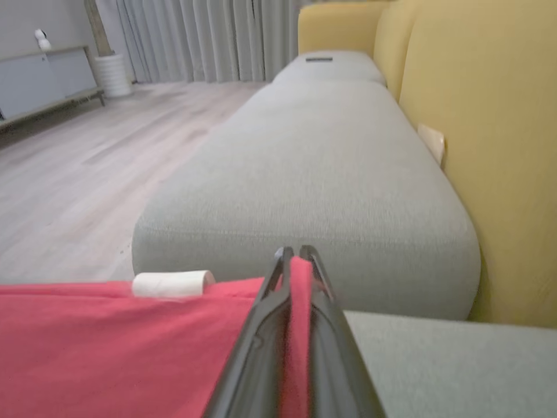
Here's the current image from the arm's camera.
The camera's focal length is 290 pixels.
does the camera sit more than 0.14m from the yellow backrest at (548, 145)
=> yep
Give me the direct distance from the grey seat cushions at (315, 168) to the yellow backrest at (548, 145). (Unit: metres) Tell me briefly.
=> Somewhere around 0.32m.
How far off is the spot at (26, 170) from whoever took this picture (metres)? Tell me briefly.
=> Roughly 1.57m from the viewpoint.
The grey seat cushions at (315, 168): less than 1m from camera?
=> yep
